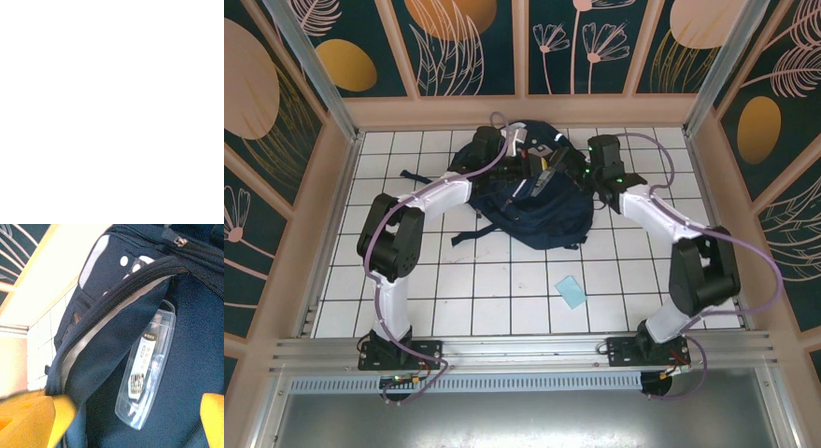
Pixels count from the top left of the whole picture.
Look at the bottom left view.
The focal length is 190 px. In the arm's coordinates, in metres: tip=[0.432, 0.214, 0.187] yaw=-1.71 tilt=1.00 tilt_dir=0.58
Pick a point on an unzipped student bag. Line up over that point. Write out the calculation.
Unzipped student bag: at (208, 339)
Going straight down, the gripper lands at: (209, 392)
Error right in the picture ~ 0.005 m
Error up in the picture ~ 0.045 m
Picture right, in the arm's axes = (cos(yaw), sin(yaw)) = (cos(-1.71), sin(-1.71)) = (-0.139, -0.990)
Picture up, in the arm's axes = (-sin(yaw), cos(yaw)) = (0.990, -0.139)
Move = error right * picture right + error up * picture up = 0.005 * (-0.139, -0.990) + 0.045 * (0.990, -0.139) = (0.044, -0.011) m
Target = tip + move = (0.432, 0.214) + (0.044, -0.011) = (0.476, 0.203) m
Length of the move = sqrt(0.044**2 + (-0.011)**2) = 0.045 m
Lined up already (within 0.02 m)? 0.045 >= 0.02, so no
